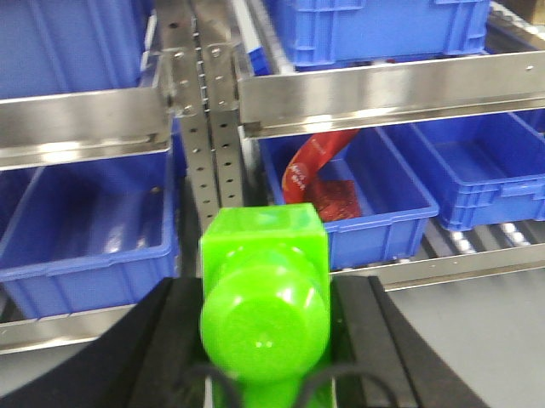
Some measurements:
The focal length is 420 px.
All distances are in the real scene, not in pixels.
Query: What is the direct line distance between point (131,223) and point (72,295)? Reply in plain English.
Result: I'd say 29 cm.
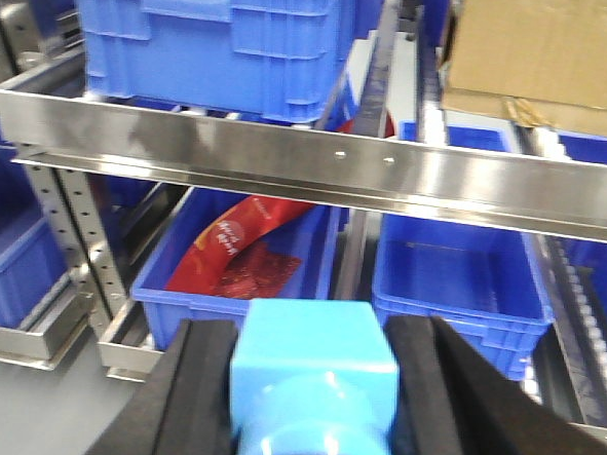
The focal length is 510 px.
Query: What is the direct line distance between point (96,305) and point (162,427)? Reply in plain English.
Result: I'd say 107 cm.
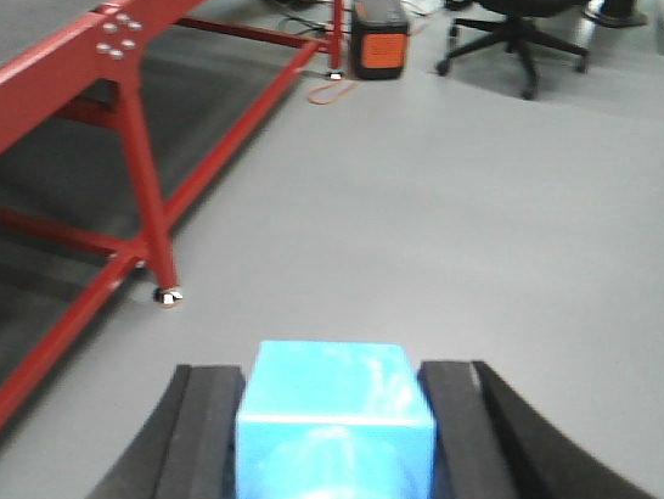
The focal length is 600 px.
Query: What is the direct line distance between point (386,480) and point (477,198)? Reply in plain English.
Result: I'd say 194 cm.
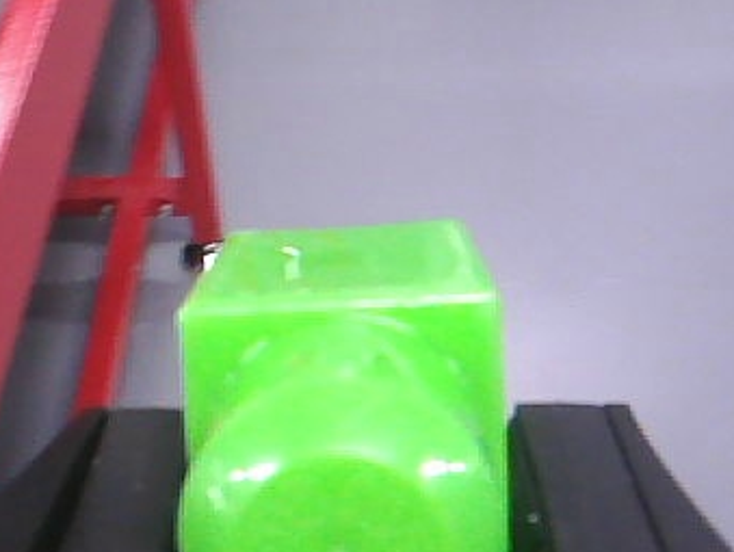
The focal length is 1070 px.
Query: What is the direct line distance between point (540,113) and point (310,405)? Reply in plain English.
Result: I'd say 174 cm.
